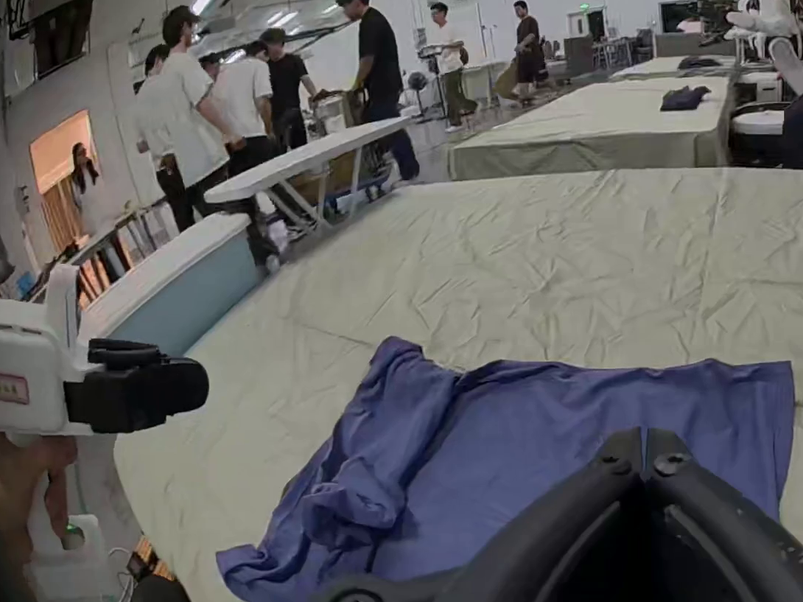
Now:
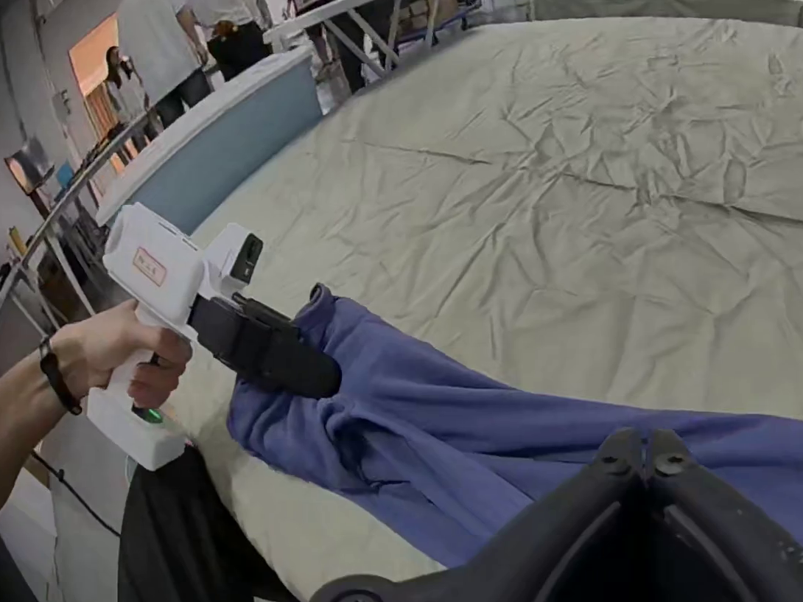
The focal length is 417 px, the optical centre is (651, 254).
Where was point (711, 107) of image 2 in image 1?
[584, 280]
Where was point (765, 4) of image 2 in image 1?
[662, 139]
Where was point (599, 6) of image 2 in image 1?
[512, 155]
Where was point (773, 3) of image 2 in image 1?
[669, 137]
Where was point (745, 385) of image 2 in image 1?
hidden
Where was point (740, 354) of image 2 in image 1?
hidden
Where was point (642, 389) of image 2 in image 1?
hidden
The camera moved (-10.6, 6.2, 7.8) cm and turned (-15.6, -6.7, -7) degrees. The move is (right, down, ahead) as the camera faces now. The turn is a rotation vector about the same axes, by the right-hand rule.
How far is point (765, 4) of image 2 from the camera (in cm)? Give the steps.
Same point in image 1: (662, 139)
Lens distortion: too large to triangulate
Depth ≈ 119.3 cm
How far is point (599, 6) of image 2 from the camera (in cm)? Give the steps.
Same point in image 1: (512, 155)
Lens distortion: too large to triangulate
Depth ≈ 138.9 cm
